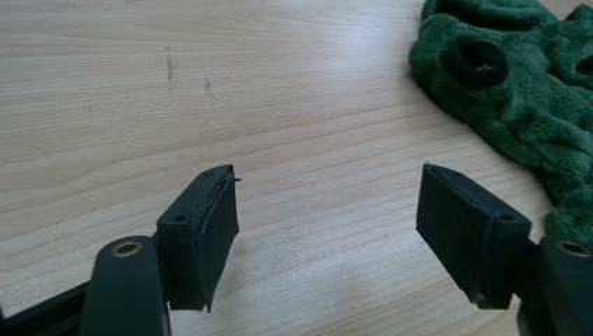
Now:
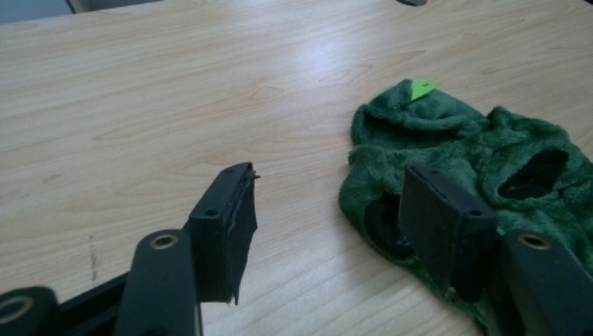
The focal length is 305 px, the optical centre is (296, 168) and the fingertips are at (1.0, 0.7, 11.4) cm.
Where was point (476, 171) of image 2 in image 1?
[548, 58]
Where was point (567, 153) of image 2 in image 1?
out of view
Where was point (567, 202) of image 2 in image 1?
out of view
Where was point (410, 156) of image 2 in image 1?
[483, 32]
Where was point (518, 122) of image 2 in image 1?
out of view
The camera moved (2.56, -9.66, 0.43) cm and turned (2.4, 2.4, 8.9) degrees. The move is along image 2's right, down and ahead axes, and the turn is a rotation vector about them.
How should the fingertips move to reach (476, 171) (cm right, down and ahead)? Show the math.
In image 1: (548, 58)
Lens distortion: small
Without the rotation = (548, 58) rotated by (-2.4, -2.4, -8.9) degrees = (506, 41)
Shift in y = 41 − 171 = -130 px
Pixels from centre = 41 − 168 = -127 px
Depth = (focal length × move down − pixels from centre × move ahead) ÷ shift = (305 × (-9.66) − (-127) × 0.43) ÷ (-130) = (-2946.3 − (-54.61)) ÷ (-130) = -2891.69 ÷ (-130) = 22.2 cm
Right of the camera = (x − centre x) × depth ÷ focal length = (476 − 296) × 22.2 ÷ 305 = 13.1 cm
Down from the camera = (y − centre y) × depth ÷ focal length = (171 − 168) × 22.2 ÷ 305 = 0.2 cm
Offset = (right, down, depth) − fingertips = (13.1, 0.2, 22.2) − (1.0, 0.7, 11.4) = (12.1, -0.5, 10.8) cm
Between the fingers? no
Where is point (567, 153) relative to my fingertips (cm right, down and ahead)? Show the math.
In image 1: out of view, so can't triangulate
Estimated depth ≈ 19.9 cm
Right of the camera ≈ 17.9 cm
Down from the camera ≈ -1.0 cm
Offset = (right, down, depth) − fingertips = (17.9, -1.0, 19.9) − (1.0, 0.7, 11.4) = (16.9, -1.7, 8.5) cm
Between the fingers? no
